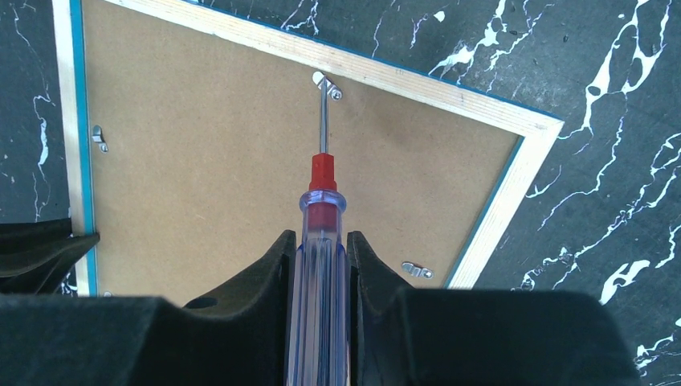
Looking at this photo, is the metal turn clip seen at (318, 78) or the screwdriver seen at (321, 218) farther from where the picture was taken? The metal turn clip, it's more distant.
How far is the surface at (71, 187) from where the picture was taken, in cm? Somewhere near 29.7 cm.
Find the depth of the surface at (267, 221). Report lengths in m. The depth is 0.271 m.
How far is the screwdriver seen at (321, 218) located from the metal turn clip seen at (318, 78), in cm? About 11.3 cm apart.
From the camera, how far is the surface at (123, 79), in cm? The depth is 25.5 cm.
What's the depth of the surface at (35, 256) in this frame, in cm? 26.4 cm.
